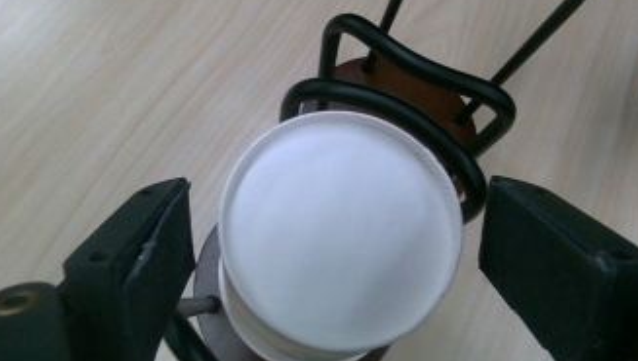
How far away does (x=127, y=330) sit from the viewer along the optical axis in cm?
6.5

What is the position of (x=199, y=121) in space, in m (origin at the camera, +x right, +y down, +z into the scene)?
(-0.072, -0.035, 0.251)

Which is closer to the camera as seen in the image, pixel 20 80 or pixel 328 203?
pixel 328 203

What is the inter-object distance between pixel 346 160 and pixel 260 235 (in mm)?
27

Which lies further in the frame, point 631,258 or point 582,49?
point 582,49

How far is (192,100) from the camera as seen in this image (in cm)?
25.5

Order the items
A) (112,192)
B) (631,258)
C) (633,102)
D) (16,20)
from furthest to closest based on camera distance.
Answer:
(633,102) → (16,20) → (112,192) → (631,258)

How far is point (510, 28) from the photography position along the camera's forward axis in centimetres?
30.1

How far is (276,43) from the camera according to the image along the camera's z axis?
275mm

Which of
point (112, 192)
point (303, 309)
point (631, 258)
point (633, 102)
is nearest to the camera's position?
point (631, 258)

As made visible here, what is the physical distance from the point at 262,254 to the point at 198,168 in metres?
0.158

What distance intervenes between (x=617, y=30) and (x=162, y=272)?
360 millimetres

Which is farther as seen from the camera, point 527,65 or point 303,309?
point 527,65

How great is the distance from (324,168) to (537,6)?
290 mm

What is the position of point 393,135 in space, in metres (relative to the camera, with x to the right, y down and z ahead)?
(0.018, -0.011, 0.102)

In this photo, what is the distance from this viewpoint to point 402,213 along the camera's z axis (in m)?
0.100

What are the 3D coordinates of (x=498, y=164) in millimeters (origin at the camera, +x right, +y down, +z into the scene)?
(109, -10, 265)

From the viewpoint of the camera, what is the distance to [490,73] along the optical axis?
11.30 inches

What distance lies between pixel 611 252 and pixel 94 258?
81 mm

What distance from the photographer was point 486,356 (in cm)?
22.7

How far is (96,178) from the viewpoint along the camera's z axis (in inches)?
9.14

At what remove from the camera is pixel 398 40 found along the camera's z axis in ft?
0.942

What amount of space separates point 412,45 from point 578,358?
247mm
